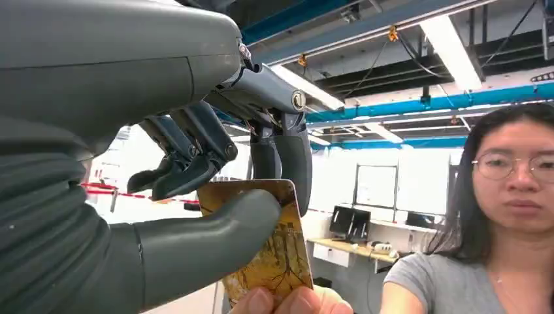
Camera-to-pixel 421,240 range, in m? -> Approximately 2.41 m
